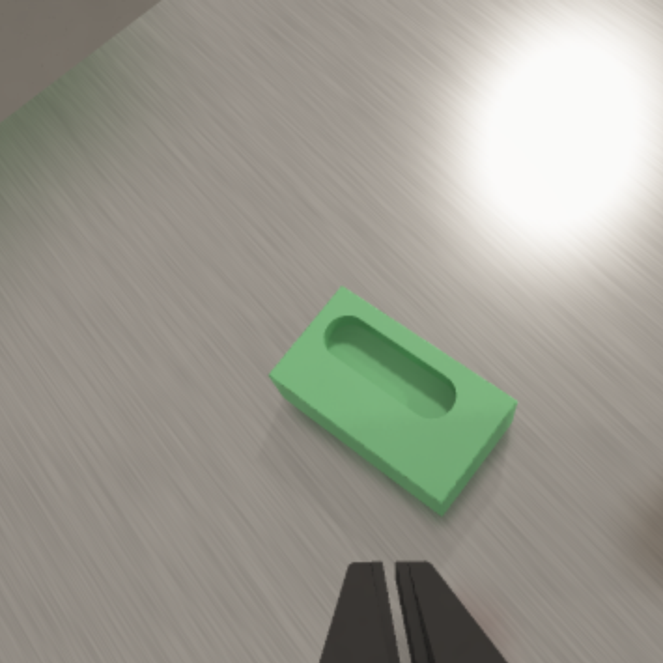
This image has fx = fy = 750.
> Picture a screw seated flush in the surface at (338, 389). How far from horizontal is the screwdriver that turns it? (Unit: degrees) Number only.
90
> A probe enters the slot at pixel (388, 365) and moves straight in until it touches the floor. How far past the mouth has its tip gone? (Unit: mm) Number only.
9
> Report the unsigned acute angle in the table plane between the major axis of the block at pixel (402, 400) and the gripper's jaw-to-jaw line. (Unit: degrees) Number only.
41
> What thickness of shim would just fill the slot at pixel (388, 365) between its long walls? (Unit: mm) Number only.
16
